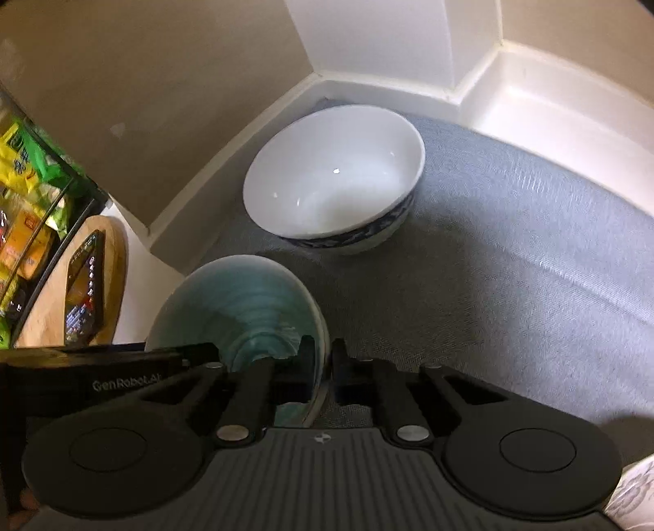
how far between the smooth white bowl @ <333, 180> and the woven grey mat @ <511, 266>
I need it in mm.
approx. 133 millimeters
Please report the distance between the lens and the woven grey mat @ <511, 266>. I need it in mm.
approx. 153 millimeters
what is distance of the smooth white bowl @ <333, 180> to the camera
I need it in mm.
approx. 210 millimeters
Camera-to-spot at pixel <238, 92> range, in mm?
approx. 205 millimeters
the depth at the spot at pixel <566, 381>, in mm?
approx. 115 millimeters
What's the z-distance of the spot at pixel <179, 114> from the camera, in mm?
approx. 180 millimeters
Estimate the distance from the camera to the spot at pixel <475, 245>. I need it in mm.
approx. 168 millimeters
